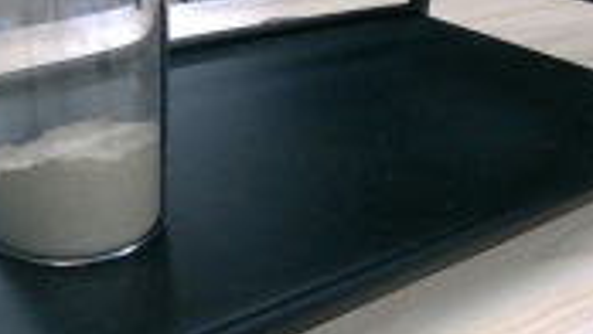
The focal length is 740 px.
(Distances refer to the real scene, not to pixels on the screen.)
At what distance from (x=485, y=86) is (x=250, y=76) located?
0.115 meters

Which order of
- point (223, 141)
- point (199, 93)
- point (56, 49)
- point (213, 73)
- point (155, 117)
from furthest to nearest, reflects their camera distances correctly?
point (213, 73)
point (199, 93)
point (223, 141)
point (155, 117)
point (56, 49)

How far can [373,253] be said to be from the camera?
230 millimetres

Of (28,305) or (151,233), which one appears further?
(151,233)

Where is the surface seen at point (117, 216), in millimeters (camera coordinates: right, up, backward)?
(-51, -14, -205)

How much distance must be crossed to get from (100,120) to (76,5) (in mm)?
30

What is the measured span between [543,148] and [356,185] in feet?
0.304

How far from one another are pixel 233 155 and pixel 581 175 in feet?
0.427

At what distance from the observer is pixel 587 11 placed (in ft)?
1.940

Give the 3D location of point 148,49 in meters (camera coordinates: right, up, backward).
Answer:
(-0.039, 0.030, -0.195)

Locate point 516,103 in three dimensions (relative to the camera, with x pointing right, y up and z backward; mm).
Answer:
(100, 28, -356)

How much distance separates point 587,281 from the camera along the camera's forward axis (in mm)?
243

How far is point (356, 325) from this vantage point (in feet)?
0.689

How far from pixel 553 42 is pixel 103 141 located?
38.5cm

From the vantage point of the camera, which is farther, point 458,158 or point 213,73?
point 213,73

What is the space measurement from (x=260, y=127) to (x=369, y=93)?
2.69 inches

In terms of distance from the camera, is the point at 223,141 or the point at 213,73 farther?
the point at 213,73

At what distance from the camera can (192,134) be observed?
29.4 cm

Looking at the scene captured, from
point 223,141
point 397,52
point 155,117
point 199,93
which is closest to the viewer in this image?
point 155,117

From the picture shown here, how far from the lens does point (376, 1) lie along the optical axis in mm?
568

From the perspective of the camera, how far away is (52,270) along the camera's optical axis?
0.204m

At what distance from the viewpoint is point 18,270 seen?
0.202 meters

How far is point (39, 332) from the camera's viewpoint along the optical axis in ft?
0.588
